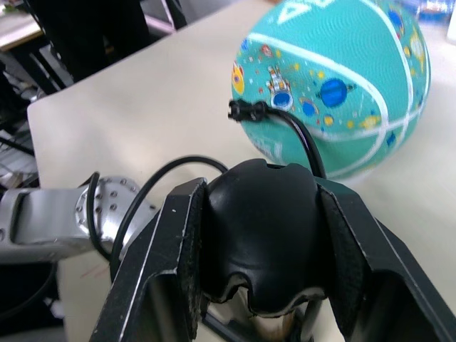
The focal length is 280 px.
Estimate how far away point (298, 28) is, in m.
0.20
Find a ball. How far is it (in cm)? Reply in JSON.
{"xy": [343, 64], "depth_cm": 18.8}
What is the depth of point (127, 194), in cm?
23.3
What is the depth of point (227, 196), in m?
0.08
